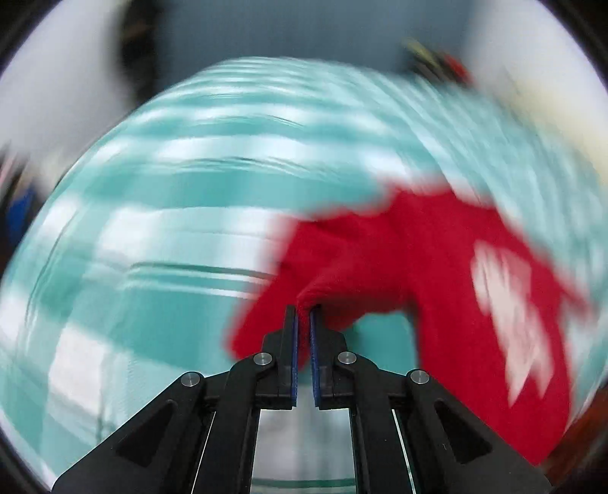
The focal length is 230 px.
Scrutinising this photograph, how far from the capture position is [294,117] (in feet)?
1.43

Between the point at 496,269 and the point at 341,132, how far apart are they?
0.37 m

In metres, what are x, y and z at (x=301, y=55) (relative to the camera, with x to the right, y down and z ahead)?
(-0.004, -1.744, 1.550)

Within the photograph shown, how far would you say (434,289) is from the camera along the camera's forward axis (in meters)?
0.21

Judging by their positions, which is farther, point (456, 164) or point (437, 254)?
point (456, 164)

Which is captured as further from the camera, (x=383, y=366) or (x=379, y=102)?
(x=379, y=102)

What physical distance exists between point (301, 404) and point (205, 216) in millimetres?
217

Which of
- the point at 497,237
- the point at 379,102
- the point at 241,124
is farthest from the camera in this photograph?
the point at 379,102

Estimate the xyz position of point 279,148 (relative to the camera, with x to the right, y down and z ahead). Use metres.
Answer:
(-0.035, -0.164, 0.347)

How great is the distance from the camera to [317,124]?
42.2 cm

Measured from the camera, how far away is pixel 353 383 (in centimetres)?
6.6

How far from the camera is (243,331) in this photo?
17.8 cm

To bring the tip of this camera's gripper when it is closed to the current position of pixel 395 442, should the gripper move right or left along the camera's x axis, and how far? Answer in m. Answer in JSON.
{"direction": "right", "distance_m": 0.023}

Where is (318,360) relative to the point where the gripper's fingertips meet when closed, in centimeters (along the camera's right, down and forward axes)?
(0.6, 0.4, -5.3)

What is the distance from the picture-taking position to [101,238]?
21.6 centimetres

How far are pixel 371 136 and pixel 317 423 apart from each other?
1.538ft

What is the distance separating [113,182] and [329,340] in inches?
15.13

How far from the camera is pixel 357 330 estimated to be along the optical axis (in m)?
0.19

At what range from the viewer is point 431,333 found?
0.612 feet

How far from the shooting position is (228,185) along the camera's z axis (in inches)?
11.22

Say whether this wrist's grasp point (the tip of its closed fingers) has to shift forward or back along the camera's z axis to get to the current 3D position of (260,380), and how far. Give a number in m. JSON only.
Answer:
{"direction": "back", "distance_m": 0.063}

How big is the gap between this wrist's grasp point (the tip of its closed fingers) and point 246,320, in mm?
75

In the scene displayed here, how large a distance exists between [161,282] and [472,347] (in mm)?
319

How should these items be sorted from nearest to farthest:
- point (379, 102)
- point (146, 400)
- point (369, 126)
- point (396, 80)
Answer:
1. point (146, 400)
2. point (369, 126)
3. point (379, 102)
4. point (396, 80)

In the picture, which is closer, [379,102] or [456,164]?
[456,164]

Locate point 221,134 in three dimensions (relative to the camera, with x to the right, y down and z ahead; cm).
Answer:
(-14.4, -21.1, 36.8)

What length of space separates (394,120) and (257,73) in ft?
1.90
